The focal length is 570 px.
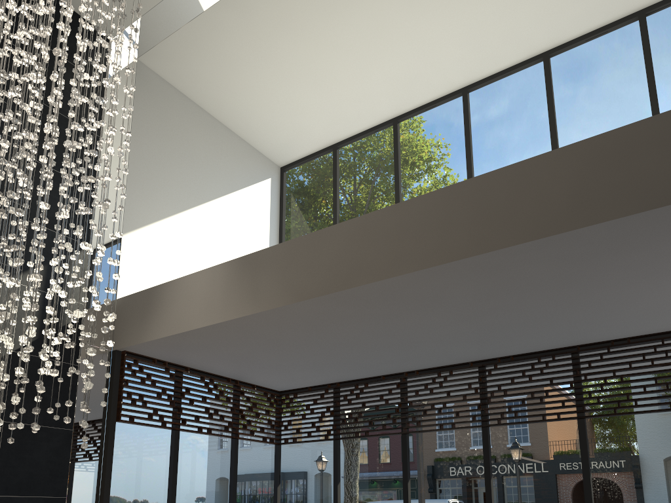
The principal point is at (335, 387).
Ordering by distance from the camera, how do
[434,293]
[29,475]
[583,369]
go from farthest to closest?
[583,369]
[29,475]
[434,293]

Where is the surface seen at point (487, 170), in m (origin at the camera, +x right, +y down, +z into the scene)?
(1.60, -2.27, 5.92)

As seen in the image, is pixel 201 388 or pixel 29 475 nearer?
pixel 29 475

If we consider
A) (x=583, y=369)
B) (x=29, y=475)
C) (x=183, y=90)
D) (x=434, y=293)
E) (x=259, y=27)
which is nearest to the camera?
(x=434, y=293)

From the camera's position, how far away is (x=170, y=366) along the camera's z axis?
18.5 ft

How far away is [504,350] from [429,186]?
2253mm

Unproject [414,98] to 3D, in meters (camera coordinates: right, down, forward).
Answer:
(0.90, -3.28, 6.41)

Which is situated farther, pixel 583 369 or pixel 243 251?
pixel 243 251

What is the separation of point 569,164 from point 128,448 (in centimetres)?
420

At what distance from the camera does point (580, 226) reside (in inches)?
116

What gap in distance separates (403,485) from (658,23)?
495cm

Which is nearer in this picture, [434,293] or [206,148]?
[434,293]

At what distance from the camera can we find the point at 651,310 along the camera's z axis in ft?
13.6

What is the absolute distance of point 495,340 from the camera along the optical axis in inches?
192

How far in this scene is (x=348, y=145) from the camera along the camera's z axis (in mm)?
7088

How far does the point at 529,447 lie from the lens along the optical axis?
17.0 feet

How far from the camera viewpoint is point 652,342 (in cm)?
472

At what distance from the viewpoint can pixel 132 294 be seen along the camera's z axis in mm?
5147

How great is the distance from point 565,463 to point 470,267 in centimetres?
242

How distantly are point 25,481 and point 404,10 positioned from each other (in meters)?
5.31

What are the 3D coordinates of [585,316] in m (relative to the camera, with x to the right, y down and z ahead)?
(1.89, -0.54, 4.27)

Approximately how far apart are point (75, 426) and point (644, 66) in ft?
19.8

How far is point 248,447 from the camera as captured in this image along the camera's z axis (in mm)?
6481
